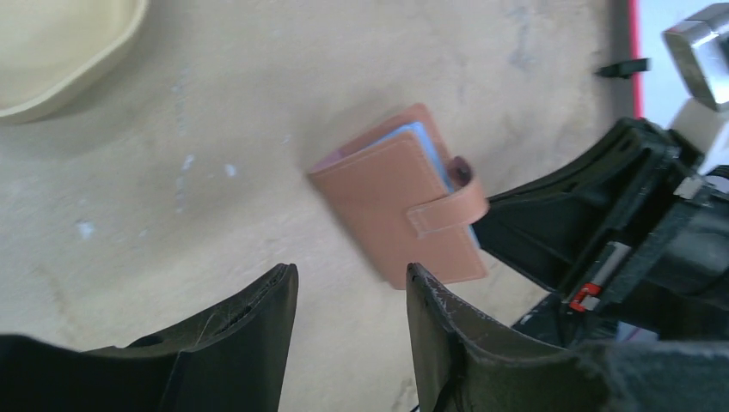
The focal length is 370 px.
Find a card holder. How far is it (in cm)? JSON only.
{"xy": [408, 205], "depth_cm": 21.2}
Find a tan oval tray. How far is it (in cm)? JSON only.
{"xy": [67, 38], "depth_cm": 15.5}
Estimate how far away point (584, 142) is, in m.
0.405
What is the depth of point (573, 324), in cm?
41.1
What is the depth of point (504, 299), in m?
0.358
